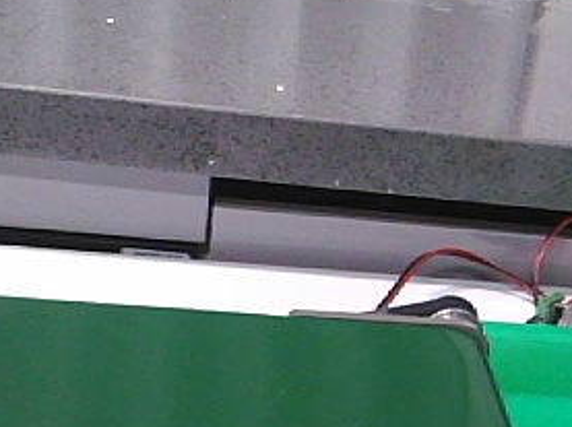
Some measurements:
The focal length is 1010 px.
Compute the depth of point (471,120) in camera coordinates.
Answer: 56.6 centimeters
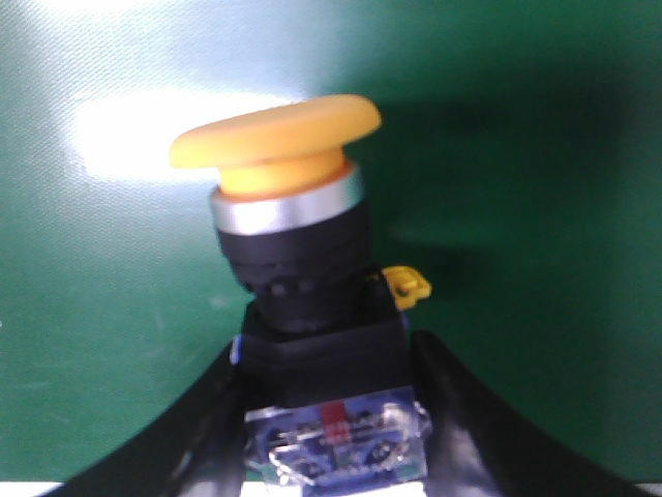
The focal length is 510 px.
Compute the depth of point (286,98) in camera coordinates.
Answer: 13.3 centimeters
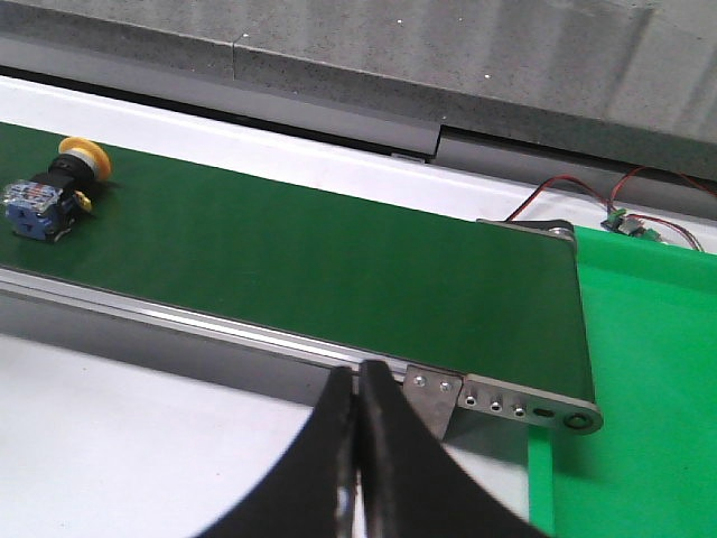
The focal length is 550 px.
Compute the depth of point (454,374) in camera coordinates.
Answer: 32.3 centimeters
